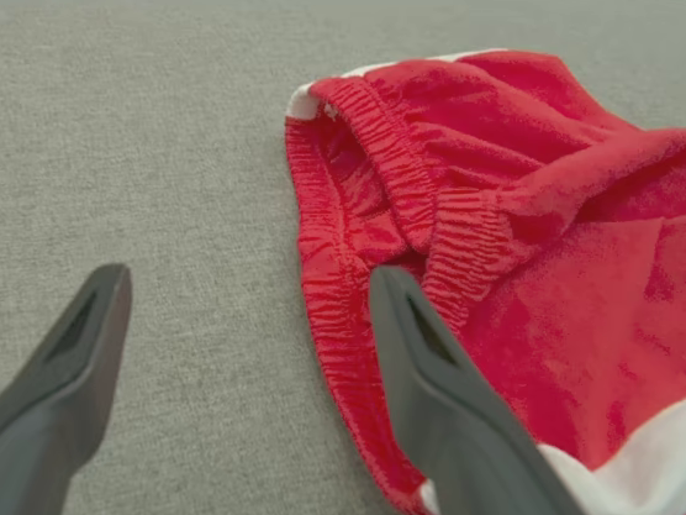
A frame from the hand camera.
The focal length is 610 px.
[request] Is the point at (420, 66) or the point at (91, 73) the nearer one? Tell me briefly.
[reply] The point at (420, 66).
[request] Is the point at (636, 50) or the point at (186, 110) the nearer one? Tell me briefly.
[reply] The point at (186, 110).
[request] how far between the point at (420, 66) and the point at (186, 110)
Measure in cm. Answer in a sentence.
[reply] They're about 10.5 centimetres apart.
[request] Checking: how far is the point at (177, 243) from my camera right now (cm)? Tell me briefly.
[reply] About 20.8 centimetres.
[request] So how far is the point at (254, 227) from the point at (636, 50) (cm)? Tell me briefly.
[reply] Roughly 34.9 centimetres in a straight line.
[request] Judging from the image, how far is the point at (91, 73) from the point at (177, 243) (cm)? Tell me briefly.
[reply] 12.8 centimetres or so.
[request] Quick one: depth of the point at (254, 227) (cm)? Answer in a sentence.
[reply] I'd estimate 22.4 centimetres.
